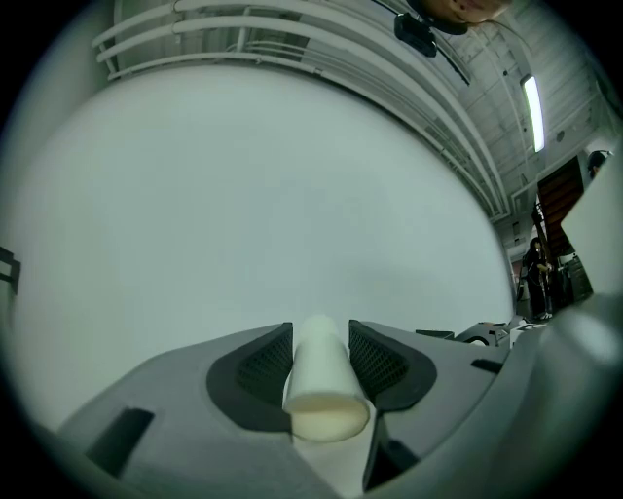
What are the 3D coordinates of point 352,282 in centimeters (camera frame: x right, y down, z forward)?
(7.5, 6.3, 27.7)

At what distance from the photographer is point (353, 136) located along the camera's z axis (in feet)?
1.760

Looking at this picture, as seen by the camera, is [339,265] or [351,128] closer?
[339,265]

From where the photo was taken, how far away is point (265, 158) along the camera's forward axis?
328 mm

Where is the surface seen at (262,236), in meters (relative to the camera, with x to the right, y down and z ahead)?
(-0.095, -0.024, 0.260)

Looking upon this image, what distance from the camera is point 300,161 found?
0.364 metres

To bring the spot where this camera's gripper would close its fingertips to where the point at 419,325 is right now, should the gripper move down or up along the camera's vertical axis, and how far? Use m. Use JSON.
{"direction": "down", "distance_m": 0.131}

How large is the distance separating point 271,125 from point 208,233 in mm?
412

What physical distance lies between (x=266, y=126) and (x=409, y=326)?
2.259 ft

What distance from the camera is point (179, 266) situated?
0.193 metres

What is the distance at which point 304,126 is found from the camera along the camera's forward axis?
1.447 feet

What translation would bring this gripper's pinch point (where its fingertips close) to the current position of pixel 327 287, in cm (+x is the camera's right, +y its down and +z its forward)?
(1.6, 1.4, 14.9)

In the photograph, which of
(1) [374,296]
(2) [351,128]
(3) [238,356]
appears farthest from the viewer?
(2) [351,128]

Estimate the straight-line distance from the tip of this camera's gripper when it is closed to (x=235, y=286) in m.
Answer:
0.171

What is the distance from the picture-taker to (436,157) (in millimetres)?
1075

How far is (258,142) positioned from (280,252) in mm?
327

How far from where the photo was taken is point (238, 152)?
30.9 cm

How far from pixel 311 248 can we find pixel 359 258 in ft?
0.348

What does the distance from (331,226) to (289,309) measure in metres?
0.191

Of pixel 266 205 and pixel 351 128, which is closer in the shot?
pixel 266 205

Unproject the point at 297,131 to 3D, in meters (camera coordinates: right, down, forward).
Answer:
(-0.056, -0.401, 0.417)

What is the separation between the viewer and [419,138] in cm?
100.8

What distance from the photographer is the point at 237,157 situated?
303mm

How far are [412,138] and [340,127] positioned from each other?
0.911 meters

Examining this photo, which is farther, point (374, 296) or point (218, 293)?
point (374, 296)

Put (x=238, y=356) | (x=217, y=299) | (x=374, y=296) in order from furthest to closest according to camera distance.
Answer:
(x=374, y=296) → (x=217, y=299) → (x=238, y=356)

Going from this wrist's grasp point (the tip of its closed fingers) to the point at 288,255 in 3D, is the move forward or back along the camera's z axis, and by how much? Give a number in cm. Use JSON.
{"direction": "forward", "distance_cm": 15.2}
